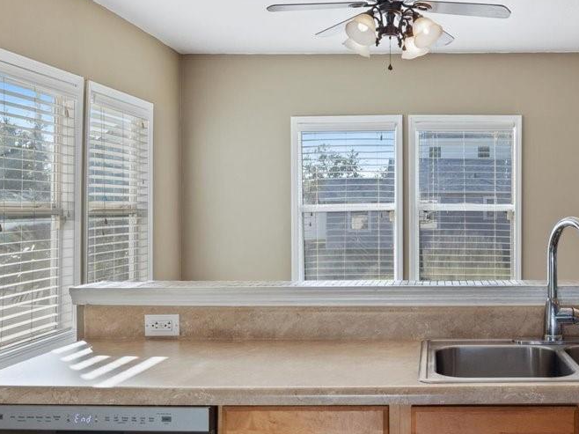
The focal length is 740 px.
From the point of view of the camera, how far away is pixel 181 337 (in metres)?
2.46

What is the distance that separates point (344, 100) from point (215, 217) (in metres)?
1.50

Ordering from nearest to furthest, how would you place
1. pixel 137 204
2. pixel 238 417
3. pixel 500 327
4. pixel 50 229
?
pixel 238 417, pixel 500 327, pixel 50 229, pixel 137 204

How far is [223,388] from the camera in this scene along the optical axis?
5.92ft

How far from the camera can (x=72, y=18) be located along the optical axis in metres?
4.72

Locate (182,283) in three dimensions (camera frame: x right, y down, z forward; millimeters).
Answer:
(-330, 213, 2484)

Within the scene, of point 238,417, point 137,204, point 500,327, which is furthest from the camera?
point 137,204

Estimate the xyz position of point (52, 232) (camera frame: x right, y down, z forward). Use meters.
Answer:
(-1.31, 0.08, 4.50)

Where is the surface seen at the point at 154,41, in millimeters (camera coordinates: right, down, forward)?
(-1017, -1369, 5979)

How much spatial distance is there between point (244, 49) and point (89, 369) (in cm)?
455

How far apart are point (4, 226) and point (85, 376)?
7.55ft

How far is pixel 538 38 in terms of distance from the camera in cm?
546

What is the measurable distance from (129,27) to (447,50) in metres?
2.50

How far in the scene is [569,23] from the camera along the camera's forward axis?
499cm

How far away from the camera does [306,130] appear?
637 cm

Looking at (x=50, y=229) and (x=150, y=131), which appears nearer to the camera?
(x=50, y=229)

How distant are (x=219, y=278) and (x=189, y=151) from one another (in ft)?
3.72

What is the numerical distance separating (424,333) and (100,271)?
329 cm

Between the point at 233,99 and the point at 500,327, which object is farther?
the point at 233,99

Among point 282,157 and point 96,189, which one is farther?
point 282,157

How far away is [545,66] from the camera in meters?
5.99

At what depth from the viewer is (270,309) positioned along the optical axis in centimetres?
239

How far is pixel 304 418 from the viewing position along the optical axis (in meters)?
1.79
